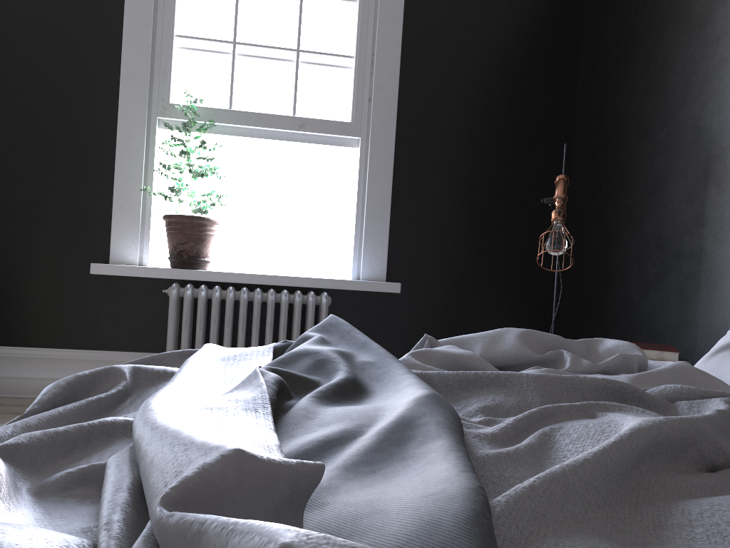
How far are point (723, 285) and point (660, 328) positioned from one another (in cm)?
53

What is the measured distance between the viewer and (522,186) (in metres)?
4.70

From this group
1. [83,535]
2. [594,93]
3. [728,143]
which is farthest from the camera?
[594,93]

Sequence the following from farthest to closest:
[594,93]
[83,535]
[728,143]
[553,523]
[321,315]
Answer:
[594,93], [321,315], [728,143], [553,523], [83,535]

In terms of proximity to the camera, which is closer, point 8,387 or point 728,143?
point 728,143

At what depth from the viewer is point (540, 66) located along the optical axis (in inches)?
185

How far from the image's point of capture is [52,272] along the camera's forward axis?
420 cm

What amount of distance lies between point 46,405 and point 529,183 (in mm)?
4076

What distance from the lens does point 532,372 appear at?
1571 millimetres

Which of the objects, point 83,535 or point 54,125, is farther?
point 54,125

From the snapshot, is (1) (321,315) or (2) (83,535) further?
(1) (321,315)

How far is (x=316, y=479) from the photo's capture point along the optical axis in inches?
22.5

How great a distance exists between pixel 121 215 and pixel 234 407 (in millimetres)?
3475

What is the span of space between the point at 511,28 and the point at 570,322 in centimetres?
220

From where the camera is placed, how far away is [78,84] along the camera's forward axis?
4192mm

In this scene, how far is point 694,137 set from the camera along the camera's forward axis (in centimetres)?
340

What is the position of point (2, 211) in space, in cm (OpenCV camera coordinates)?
(-237, -49, 414)

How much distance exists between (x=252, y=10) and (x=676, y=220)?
301 centimetres

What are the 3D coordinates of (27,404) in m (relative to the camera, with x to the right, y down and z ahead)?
(-2.11, 0.74, 3.96)

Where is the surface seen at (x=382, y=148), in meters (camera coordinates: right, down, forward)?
(0.12, -0.96, 4.39)

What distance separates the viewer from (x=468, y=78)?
4614 millimetres

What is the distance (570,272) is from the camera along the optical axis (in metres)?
4.68

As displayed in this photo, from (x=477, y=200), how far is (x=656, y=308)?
152cm
